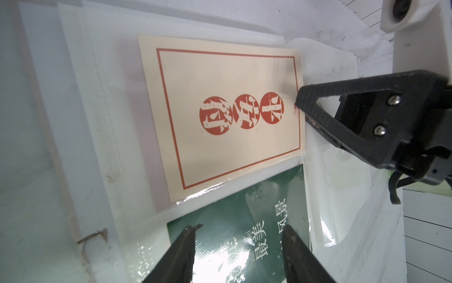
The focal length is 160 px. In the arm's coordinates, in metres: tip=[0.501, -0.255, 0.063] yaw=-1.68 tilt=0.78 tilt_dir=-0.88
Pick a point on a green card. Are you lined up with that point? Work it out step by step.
Green card: at (239, 251)
Spot straight below the gripper: (207, 213)
Offset right in the image: about 0.030 m
Offset up in the image: about -0.037 m
Image right, in the arm's axes = (cos(yaw), sin(yaw)) = (cos(-1.68), sin(-1.68)) = (-0.109, -0.994)
Image up, in the arm's axes = (-sin(yaw), cos(yaw)) = (0.994, -0.109)
Move = offset right * image right + offset up * image up = 0.030 * (-0.109, -0.994) + (-0.037) * (0.994, -0.109) = (-0.040, -0.026) m
Goal = tip + move = (0.501, -0.255) + (-0.040, -0.026) = (0.461, -0.281) m
Length of the move = sqrt((-0.040)^2 + (-0.026)^2) = 0.048 m
Lined up (within 0.02 m)? 0.048 >= 0.02, so no
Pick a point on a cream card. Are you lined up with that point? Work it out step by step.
Cream card: at (223, 89)
Spot straight below the gripper: (207, 213)
Offset right in the image: about 0.010 m
Offset up in the image: about 0.093 m
Image right, in the arm's axes = (cos(yaw), sin(yaw)) = (cos(-1.68), sin(-1.68)) = (-0.109, -0.994)
Image up, in the arm's axes = (-sin(yaw), cos(yaw)) = (0.994, -0.109)
Move = offset right * image right + offset up * image up = 0.010 * (-0.109, -0.994) + 0.093 * (0.994, -0.109) = (0.091, -0.020) m
Goal = tip + move = (0.501, -0.255) + (0.091, -0.020) = (0.592, -0.275) m
Length of the move = sqrt(0.091^2 + (-0.020)^2) = 0.093 m
Lined up (within 0.02 m)? 0.093 >= 0.02, so no
